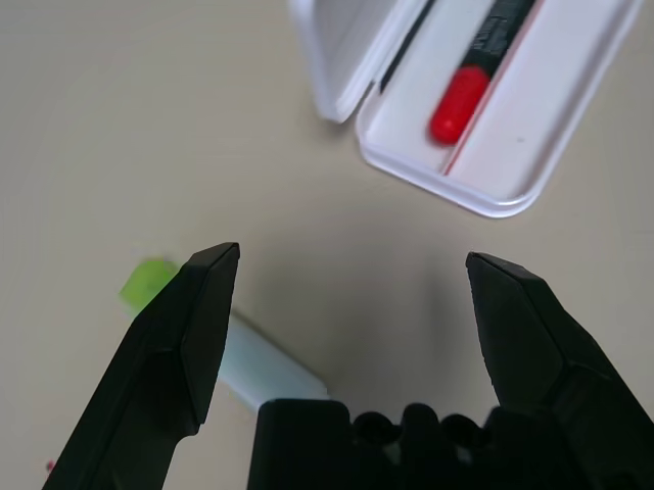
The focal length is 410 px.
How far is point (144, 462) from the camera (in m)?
0.072
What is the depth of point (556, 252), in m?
0.168
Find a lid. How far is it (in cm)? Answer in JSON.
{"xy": [348, 36], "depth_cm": 15.4}
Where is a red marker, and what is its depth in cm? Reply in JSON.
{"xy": [503, 25], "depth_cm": 18.3}
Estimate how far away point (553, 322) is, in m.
0.084
